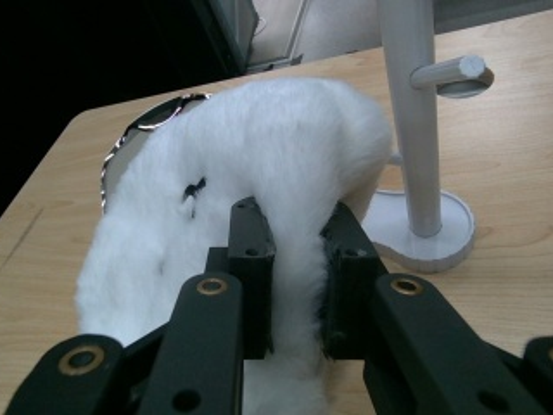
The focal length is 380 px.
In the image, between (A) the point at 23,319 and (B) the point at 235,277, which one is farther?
(A) the point at 23,319

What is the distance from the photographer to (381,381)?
7.3 centimetres

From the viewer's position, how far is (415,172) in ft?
0.68

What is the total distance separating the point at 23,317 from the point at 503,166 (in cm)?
43.7

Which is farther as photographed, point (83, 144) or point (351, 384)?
point (83, 144)

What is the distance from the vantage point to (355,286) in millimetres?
78

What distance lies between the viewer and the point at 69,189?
46.1 centimetres

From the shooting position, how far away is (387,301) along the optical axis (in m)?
0.07

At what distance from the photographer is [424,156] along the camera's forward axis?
0.20 m

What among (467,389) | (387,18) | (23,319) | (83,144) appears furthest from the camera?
(83,144)

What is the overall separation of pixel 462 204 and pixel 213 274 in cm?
22.4

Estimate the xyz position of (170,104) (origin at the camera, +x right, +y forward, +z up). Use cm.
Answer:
(-7.4, 25.8, 7.2)

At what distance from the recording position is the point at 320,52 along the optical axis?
5.487 feet

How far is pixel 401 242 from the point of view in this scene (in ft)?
0.83

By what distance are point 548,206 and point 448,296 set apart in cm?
9.1

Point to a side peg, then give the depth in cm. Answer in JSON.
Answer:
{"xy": [451, 73], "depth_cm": 12.6}

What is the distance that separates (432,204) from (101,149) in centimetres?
43.1

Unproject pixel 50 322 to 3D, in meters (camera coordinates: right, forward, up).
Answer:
(-0.207, 0.333, -0.106)
